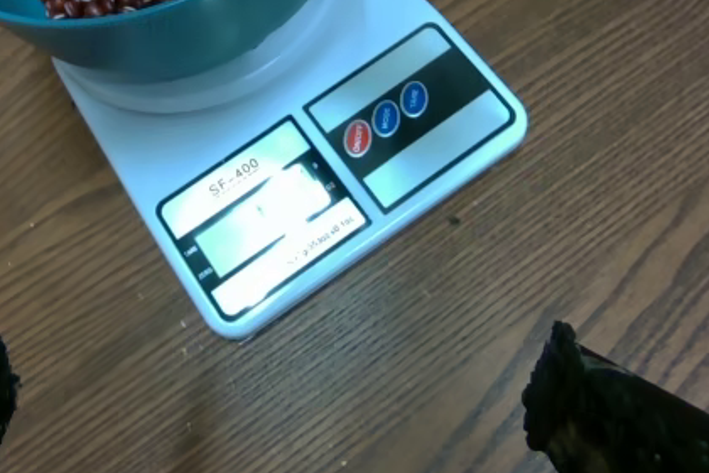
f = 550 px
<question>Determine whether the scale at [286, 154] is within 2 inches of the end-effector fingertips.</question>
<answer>no</answer>
